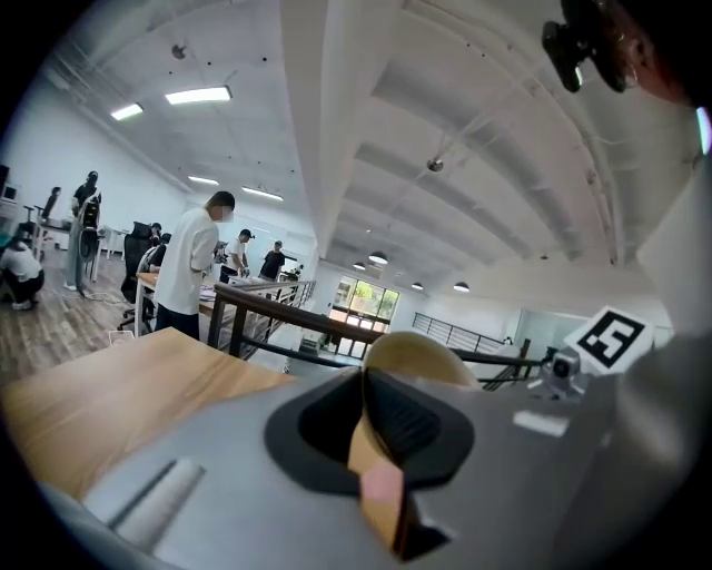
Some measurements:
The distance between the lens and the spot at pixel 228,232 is 4.49 meters.
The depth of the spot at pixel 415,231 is 5.40 meters.
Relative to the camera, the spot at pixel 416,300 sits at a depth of 7.54 meters.
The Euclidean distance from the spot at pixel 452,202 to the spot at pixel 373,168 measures 1.98 meters.
